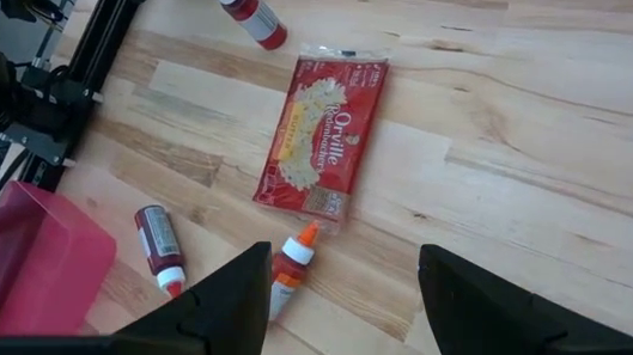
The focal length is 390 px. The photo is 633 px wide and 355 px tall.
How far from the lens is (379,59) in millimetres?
390

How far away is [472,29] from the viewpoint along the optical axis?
14.17 inches

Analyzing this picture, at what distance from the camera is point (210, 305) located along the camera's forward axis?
6.9 centimetres

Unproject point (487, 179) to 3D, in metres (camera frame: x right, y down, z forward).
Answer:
(0.140, 0.002, 0.320)

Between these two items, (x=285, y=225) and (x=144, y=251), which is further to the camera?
(x=144, y=251)

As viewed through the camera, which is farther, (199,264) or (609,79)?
(199,264)

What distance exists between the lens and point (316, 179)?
371mm

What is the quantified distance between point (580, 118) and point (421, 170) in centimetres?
12.5

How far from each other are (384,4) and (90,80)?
45.1 centimetres

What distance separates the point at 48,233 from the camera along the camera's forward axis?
558mm

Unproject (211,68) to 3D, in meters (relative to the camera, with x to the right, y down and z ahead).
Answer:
(-0.135, -0.139, 0.500)

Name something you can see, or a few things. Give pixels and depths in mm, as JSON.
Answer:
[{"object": "orange-capped bottle", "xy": [290, 270], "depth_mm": 345}, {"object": "popcorn bag", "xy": [326, 128], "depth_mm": 382}]

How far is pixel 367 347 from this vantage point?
1.071ft

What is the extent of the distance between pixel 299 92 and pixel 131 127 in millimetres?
278

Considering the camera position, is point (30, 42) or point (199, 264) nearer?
point (199, 264)

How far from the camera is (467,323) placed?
0.256ft

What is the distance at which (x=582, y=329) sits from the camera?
0.060 meters

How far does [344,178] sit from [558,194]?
17.0 cm
